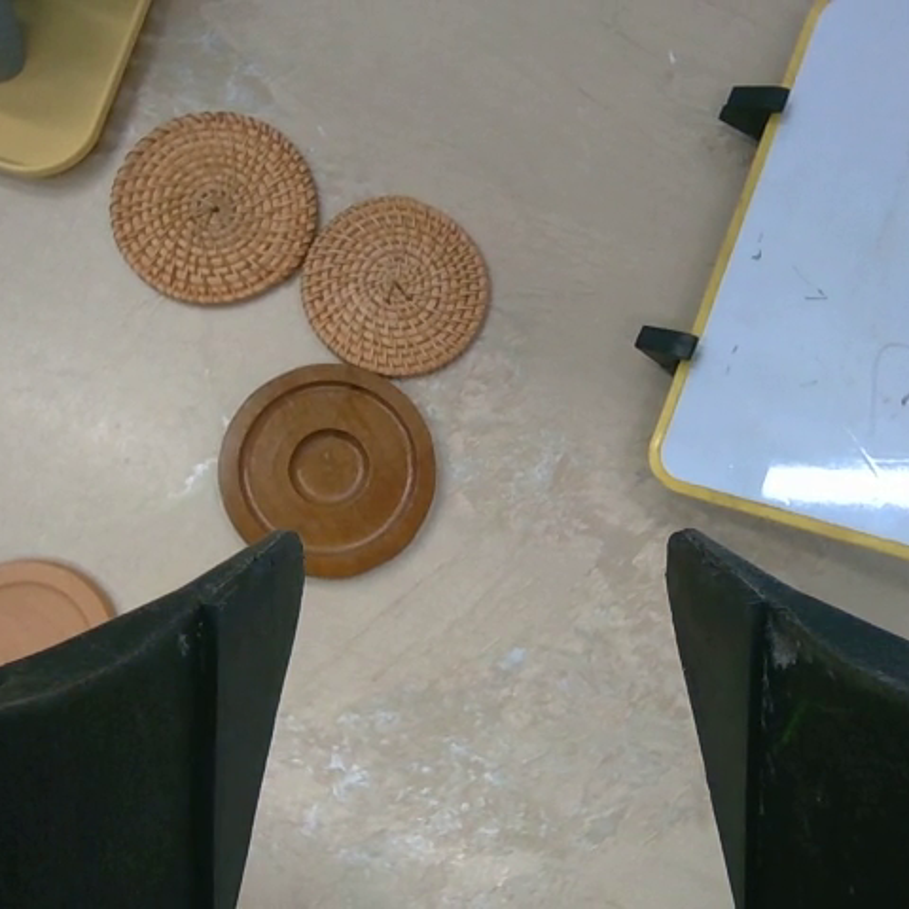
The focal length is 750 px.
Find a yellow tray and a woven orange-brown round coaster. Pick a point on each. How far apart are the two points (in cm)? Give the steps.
Yellow tray: pixel (33, 124), depth ≈ 39.1 cm
Woven orange-brown round coaster: pixel (214, 197), depth ≈ 39.4 cm
Difference in the image plane ≈ 10.5 cm
Depth difference = 39.4 - 39.1 = 0.3 cm
Total distance = √(difference in the image plane² + depth difference²) = √(10.5² + 0.3²) = 10.5 cm
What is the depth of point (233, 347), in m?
0.391
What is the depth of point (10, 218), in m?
0.388
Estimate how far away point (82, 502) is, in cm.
37.5
